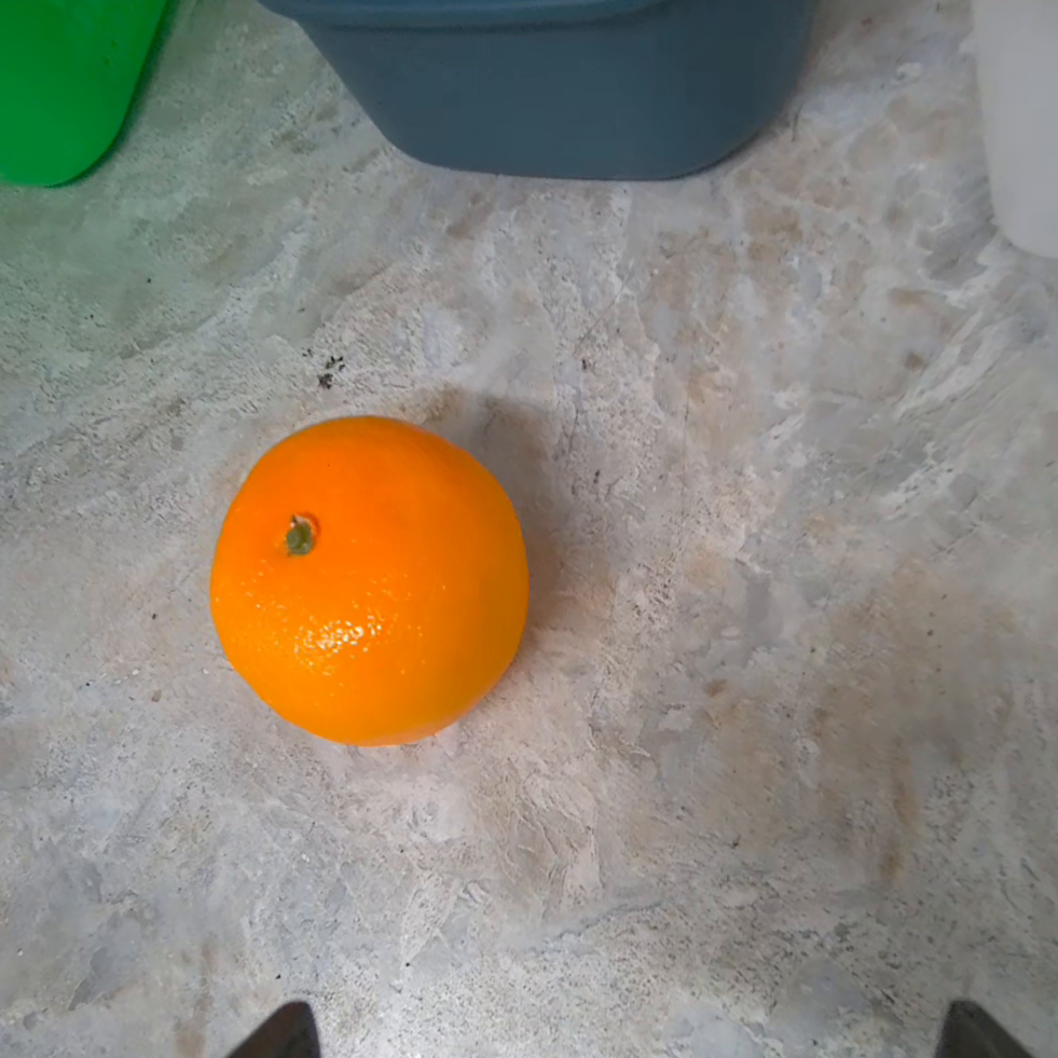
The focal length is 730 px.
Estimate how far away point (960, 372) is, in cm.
18.4
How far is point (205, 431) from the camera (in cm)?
25.1
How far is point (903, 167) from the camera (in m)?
0.199
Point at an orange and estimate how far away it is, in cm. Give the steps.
Pixel: (373, 557)
Edge pixels: (228, 511), (513, 654)
Apparent size = √((513 − 228)² + (654 − 511)²) = 319 px
Real size ≈ 7.5 cm
Depth = focal length × real size / apparent size = 730 × 7.5 / 319 = 17.2 cm
